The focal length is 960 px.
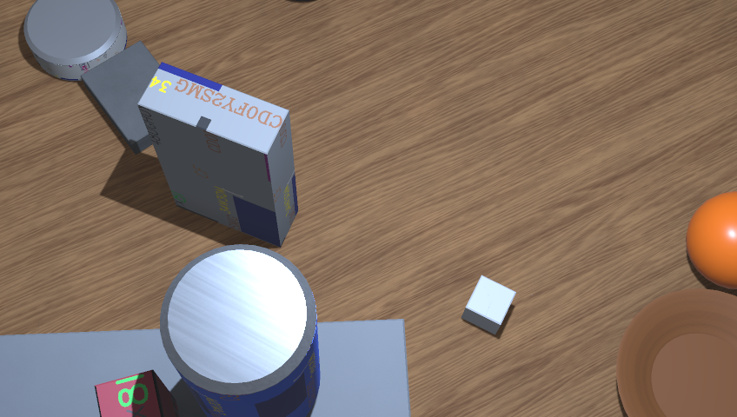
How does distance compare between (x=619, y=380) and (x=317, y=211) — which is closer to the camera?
(x=619, y=380)

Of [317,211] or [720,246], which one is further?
[317,211]

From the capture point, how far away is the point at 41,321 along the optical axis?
77.6 centimetres

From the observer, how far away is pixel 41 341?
518 millimetres

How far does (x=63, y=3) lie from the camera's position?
0.852m

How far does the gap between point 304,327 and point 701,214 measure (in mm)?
478

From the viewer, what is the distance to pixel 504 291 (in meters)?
0.766

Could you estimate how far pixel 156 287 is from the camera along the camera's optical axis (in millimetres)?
790

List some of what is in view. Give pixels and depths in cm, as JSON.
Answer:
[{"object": "box", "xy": [222, 152], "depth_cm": 66.9}, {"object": "can", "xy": [243, 334], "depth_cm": 39.8}, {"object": "block", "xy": [488, 305], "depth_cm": 76.1}]

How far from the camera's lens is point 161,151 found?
715mm

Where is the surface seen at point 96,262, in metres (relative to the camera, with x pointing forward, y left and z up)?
(0.796, 0.226, -0.045)

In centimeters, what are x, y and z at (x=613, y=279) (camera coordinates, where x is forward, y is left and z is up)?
(80.5, -20.6, -6.0)

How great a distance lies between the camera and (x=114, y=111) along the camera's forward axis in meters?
0.827

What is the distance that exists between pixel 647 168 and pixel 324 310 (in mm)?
313

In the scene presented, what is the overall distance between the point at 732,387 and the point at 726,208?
0.473ft

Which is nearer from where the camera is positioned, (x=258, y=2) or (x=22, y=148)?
(x=22, y=148)

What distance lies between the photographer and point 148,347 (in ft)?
1.702

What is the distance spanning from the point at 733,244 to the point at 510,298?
17.7cm
